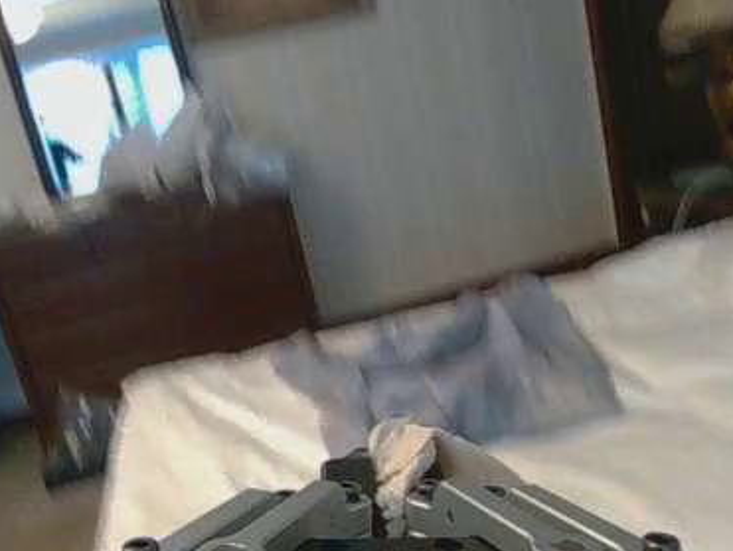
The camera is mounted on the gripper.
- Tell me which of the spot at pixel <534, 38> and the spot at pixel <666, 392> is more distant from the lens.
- The spot at pixel <534, 38>.
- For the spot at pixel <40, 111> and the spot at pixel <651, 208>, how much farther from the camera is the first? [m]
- 0.62m.
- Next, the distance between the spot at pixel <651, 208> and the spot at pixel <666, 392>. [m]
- 1.52m.
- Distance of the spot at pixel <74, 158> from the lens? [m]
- 3.16m.
